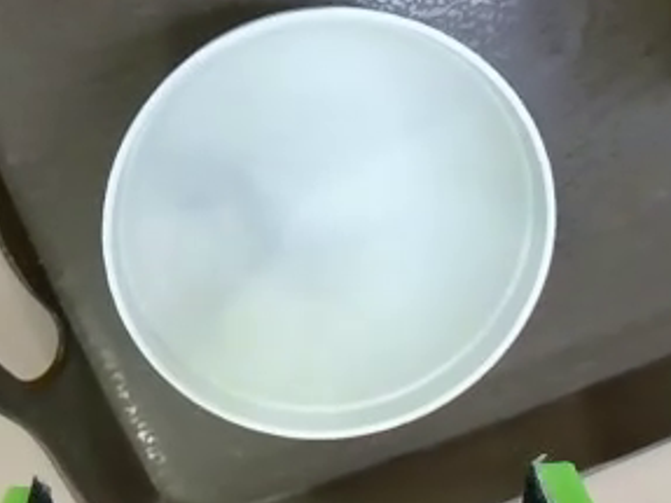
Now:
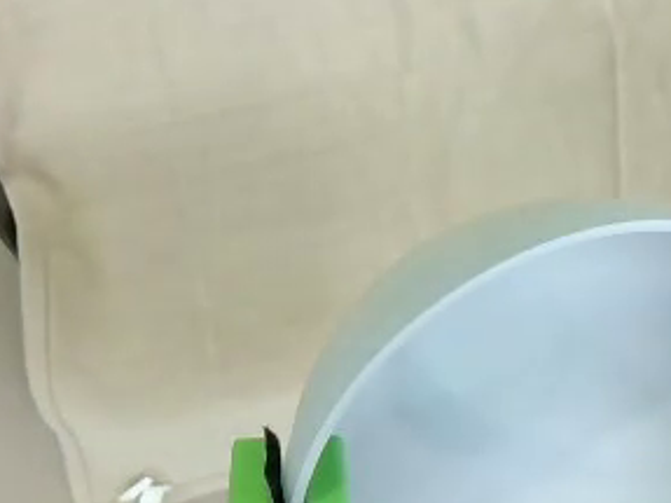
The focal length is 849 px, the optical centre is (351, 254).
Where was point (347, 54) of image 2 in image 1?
hidden
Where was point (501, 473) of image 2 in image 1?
out of view
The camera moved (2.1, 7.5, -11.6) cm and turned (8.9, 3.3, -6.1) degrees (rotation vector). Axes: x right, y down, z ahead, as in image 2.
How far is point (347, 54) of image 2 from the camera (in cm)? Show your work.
Same point in image 1: hidden, so can't triangulate
Estimated depth ≈ 37.3 cm
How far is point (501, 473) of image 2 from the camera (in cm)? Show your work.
Same point in image 1: out of view, so can't triangulate
Estimated depth ≈ 18.4 cm
